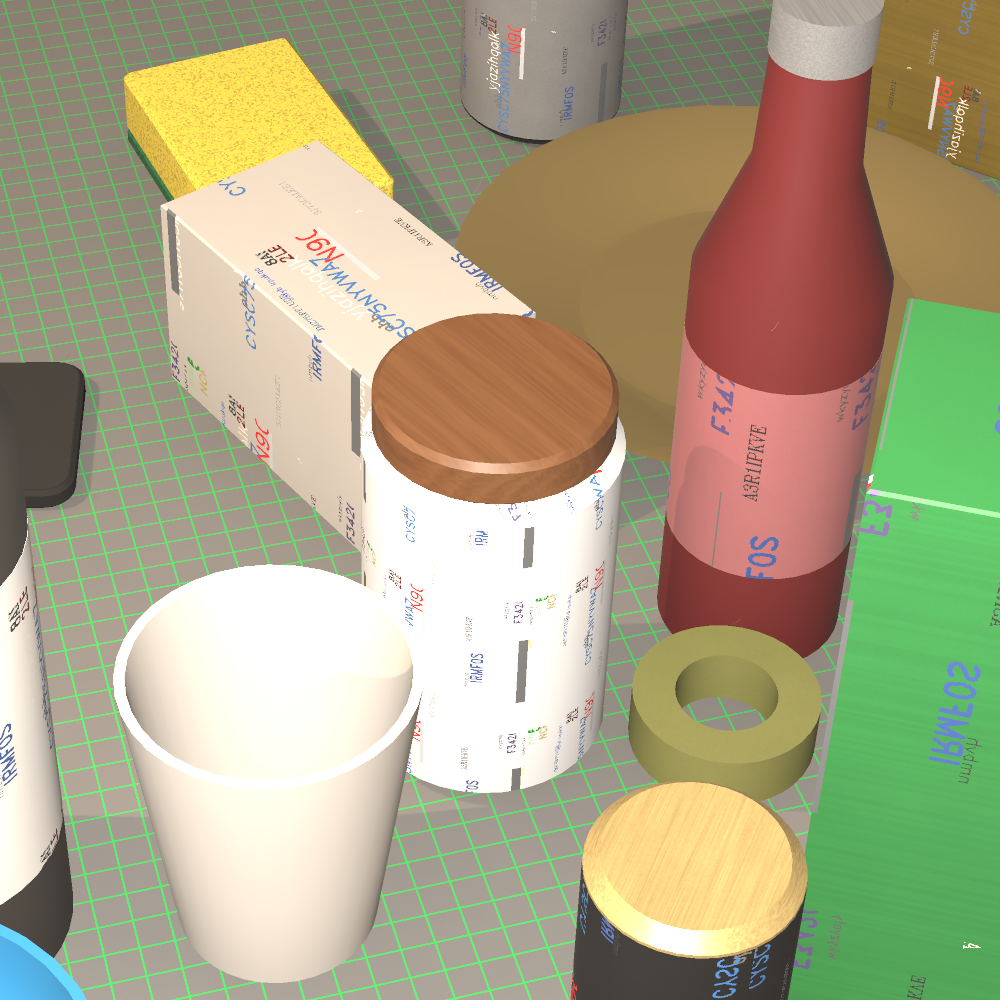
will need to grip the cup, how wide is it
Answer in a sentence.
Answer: The cup is approximately 7.6 cm in width.
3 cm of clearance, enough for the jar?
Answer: No.
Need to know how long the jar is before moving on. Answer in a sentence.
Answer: In real life, the jar is about 14.7 cm long.
